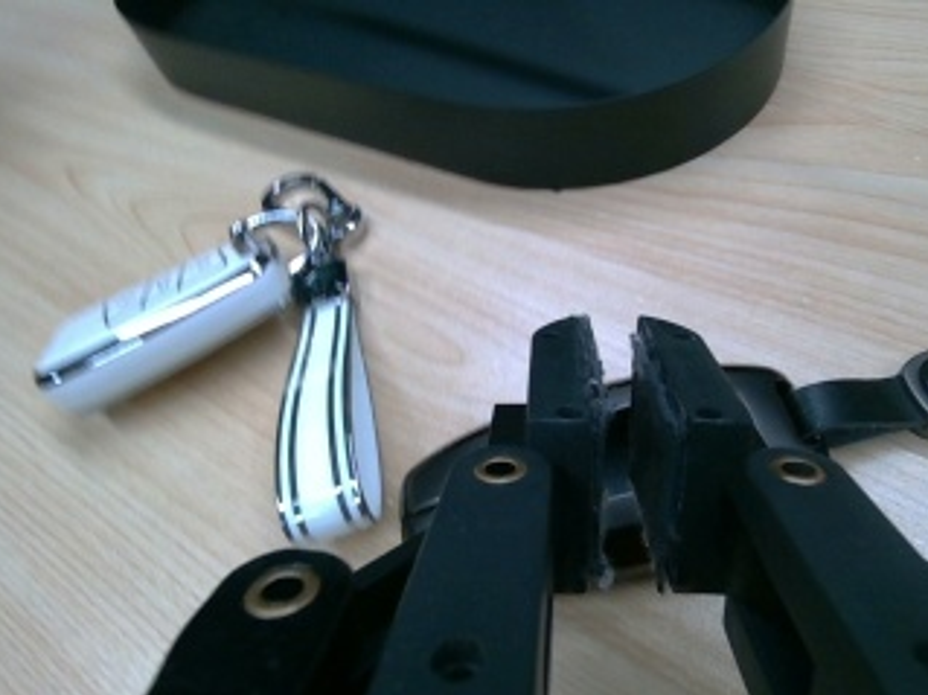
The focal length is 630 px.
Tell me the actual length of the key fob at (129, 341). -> 0.065 metres or so.
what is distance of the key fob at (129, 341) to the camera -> Its depth is about 0.155 metres.
